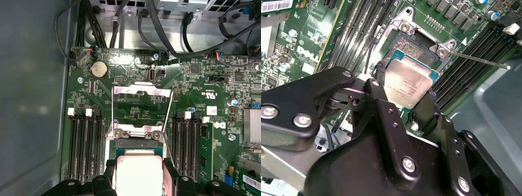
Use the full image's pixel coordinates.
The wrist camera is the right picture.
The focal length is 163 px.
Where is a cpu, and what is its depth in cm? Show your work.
Position in the image: (410, 81)
Edge pixels: (384, 68), (425, 94)
Size in the image = sqrt((425 - 384)^2 + (94 - 68)^2) = 49 px
Real size ≈ 4.5 cm
Depth = focal length * real size / size in the image = 163 * 4.5 / 49 = 15.0 cm
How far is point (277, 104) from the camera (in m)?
0.06
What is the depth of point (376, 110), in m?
0.08
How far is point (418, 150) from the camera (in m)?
0.08
